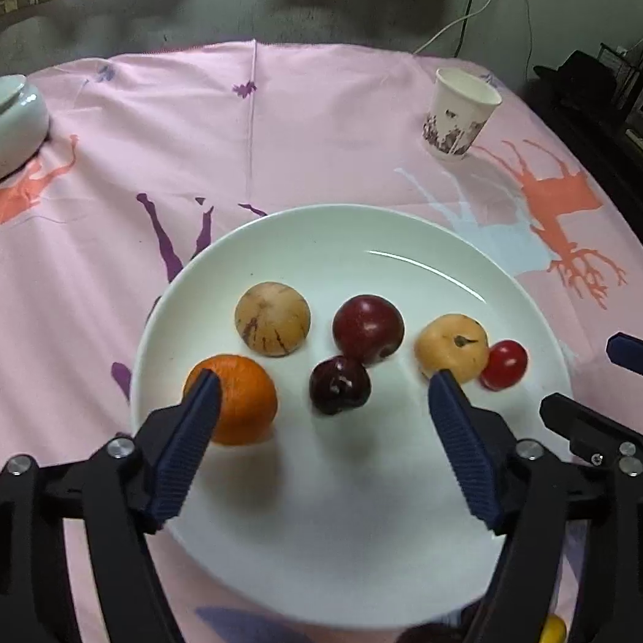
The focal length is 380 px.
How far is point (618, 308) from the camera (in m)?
0.27
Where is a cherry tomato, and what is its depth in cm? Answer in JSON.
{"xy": [506, 369], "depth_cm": 20.6}
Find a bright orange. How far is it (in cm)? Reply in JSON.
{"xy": [250, 403], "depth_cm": 16.6}
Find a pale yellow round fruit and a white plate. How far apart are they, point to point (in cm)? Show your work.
Pale yellow round fruit: pixel (270, 311), depth ≈ 19.8 cm
White plate: pixel (339, 521), depth ≈ 16.6 cm
Offset across the image ≈ 11.5 cm
Depth offset = 19.8 − 16.6 = 3.2 cm
Straight-line distance = √(offset across the image² + depth offset²) = √(11.5² + 3.2²) = 11.9 cm
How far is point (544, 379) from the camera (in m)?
0.21
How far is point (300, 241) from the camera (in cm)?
25.0
